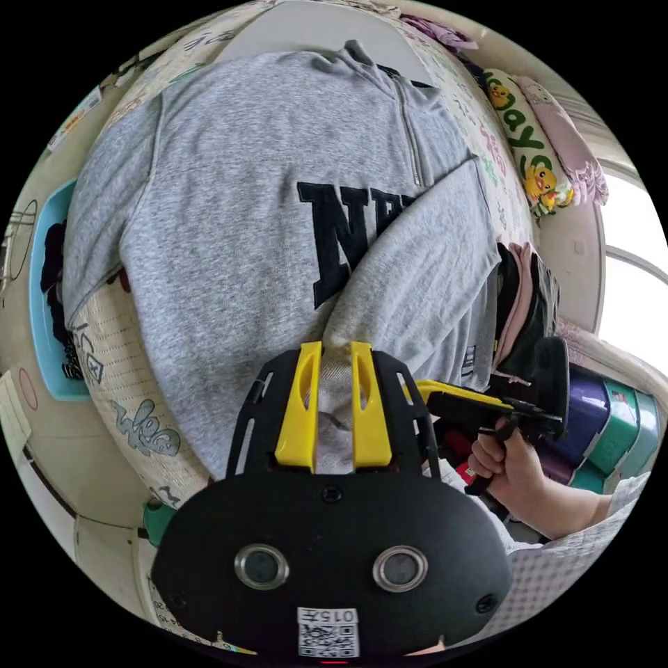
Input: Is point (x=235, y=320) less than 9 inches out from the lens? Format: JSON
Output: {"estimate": true}
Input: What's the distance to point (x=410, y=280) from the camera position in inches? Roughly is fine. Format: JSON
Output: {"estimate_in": 9}
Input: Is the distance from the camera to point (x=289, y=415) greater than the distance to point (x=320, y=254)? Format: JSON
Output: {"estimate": false}
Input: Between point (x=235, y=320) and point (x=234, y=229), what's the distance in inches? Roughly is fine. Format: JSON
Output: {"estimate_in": 3}
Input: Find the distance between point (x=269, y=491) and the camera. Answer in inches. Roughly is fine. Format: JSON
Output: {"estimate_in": 2}
